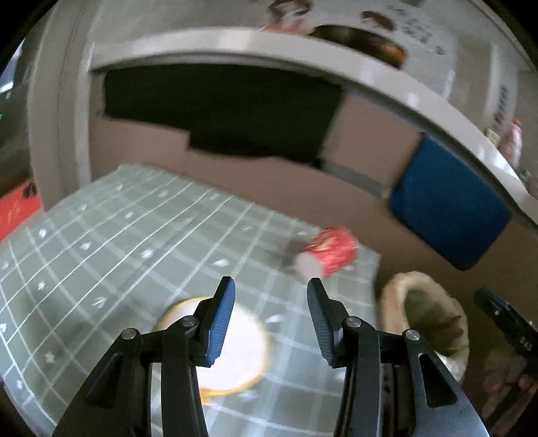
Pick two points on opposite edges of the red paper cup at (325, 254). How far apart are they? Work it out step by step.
Actual size ≈ 6.3 cm
Endpoints: (311, 240), (341, 269)
Apparent size = sqrt((341 - 311)^2 + (269 - 240)^2) = 42 px
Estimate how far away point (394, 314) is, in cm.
24.5
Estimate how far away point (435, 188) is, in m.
0.315
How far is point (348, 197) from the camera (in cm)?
39.5
